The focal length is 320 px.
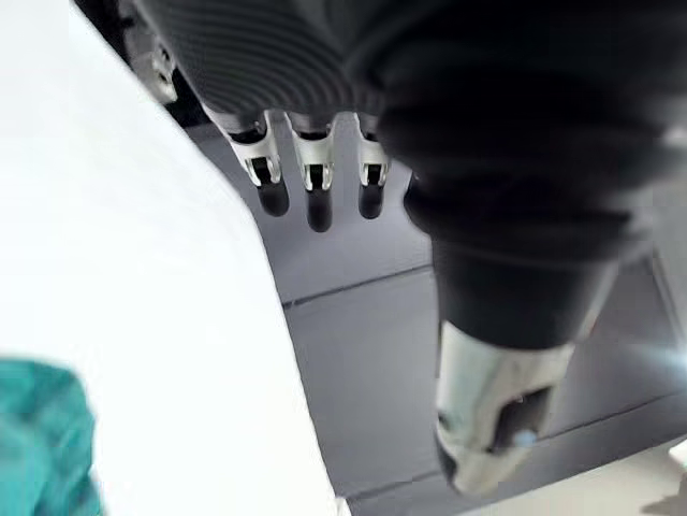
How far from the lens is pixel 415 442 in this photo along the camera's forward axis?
140.0cm

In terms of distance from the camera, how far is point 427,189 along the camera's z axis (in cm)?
6.7

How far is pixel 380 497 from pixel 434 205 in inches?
65.19

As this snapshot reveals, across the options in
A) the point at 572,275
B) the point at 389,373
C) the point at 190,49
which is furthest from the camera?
the point at 389,373

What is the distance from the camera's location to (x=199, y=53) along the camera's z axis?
0.080 meters

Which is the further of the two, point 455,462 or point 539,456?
point 539,456

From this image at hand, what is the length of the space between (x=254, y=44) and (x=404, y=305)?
1392mm

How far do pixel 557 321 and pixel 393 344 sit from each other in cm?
139.6

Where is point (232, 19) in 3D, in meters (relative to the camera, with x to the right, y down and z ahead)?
(-0.025, -0.051, 0.067)

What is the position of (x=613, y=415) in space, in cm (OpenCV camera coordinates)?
(115.3, 64.9, 143.1)

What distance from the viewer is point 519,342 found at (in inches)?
2.56

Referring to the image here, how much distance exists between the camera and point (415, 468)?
4.579 ft

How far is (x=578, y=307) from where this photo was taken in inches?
2.54

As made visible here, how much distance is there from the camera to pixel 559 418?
55.94 inches

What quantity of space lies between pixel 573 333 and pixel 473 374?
0.022m

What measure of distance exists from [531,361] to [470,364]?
0.48 inches

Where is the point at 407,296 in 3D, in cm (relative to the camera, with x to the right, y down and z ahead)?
(24.1, 12.2, 142.6)

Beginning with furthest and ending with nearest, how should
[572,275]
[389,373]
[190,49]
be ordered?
[389,373] → [190,49] → [572,275]

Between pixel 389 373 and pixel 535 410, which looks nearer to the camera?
pixel 535 410

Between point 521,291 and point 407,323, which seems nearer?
point 521,291

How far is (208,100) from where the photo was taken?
0.327 feet

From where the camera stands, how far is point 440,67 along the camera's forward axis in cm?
5.2
